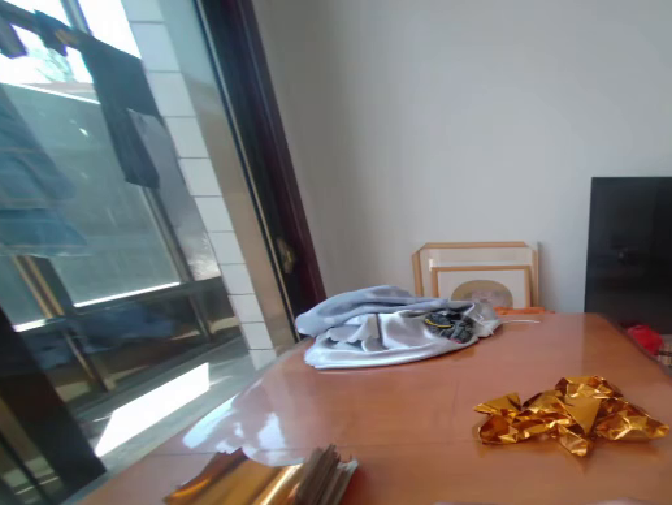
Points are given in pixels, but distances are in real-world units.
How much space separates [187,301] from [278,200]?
248.8cm

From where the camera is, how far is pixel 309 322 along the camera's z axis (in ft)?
3.649

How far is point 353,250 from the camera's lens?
5.948ft

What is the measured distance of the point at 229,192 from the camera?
5.170 ft

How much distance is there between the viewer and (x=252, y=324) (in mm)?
1780

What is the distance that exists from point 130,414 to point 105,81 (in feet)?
6.928

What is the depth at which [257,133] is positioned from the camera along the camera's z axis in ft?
4.889

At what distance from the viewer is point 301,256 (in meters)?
1.603

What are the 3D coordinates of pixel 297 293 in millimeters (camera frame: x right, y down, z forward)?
(-122, 187, 1587)

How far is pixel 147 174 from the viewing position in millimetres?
2738

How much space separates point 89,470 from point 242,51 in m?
1.343

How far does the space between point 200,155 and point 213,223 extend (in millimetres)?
260

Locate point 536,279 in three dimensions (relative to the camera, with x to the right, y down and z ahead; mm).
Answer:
(732, 97, 1507)

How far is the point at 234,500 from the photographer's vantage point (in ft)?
1.359

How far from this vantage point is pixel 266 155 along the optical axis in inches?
59.49

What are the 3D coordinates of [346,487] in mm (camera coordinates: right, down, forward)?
(-4, 342, 439)
